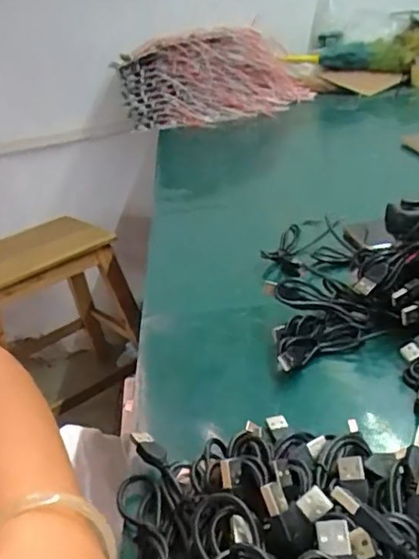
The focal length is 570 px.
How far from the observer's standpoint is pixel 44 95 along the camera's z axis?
1.476m

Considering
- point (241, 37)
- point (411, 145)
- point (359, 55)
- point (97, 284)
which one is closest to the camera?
point (411, 145)

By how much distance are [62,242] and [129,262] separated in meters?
0.240

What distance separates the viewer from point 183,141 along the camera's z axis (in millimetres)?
1142

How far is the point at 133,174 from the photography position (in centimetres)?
142.6

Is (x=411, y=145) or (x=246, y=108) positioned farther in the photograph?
(x=246, y=108)

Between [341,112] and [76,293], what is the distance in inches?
34.53

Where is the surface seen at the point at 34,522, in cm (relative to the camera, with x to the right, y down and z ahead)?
(-6.7, 9.3, 21.8)

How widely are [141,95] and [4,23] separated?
0.489 meters

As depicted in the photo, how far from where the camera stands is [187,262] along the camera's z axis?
3.781 ft

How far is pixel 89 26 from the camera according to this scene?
4.431 ft

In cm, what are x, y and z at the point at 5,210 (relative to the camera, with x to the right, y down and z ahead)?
(-58.1, -19.7, 162.3)

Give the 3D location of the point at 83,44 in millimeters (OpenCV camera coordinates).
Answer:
(-303, -562, 1370)

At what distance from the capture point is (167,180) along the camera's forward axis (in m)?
1.164

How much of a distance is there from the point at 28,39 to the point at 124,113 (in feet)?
1.188

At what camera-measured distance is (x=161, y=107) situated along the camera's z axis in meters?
1.268

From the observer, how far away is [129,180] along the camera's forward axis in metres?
1.449

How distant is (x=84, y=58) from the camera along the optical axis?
137.1cm

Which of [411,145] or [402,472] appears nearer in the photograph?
[402,472]

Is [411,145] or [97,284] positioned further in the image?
[97,284]

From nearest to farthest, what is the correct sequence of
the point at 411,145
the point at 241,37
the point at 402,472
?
the point at 402,472, the point at 411,145, the point at 241,37

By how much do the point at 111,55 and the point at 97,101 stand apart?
0.382ft
